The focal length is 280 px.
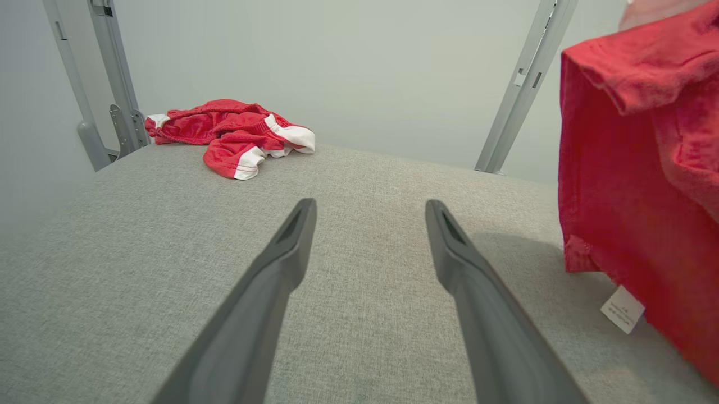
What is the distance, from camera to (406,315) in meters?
0.20

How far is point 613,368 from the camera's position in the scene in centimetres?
18.6

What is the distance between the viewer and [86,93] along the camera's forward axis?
63.4 cm

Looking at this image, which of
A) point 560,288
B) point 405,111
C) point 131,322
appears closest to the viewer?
point 131,322

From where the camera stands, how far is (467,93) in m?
0.65

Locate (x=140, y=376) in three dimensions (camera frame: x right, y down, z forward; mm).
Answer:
(-127, 107, 153)

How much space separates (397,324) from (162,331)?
0.519ft

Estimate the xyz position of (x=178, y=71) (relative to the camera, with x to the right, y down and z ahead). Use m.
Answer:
(-0.463, -0.314, 0.692)

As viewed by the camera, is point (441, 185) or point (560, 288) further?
point (441, 185)

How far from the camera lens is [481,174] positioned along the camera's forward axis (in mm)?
444

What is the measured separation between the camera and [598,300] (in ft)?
0.77

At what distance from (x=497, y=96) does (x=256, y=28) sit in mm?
585

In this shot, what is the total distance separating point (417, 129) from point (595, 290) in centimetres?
53.3

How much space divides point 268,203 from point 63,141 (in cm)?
65.3

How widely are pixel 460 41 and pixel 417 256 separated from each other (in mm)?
545

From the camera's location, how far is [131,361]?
158 millimetres

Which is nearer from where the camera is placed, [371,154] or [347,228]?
[347,228]

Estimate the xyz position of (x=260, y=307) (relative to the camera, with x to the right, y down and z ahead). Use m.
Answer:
(-0.023, 0.027, 0.065)

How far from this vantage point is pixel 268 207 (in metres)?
0.28

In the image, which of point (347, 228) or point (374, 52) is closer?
point (347, 228)

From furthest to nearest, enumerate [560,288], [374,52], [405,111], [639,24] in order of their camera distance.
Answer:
[405,111], [374,52], [560,288], [639,24]

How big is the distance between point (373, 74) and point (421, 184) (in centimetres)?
39.5

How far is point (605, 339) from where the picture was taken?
204 mm
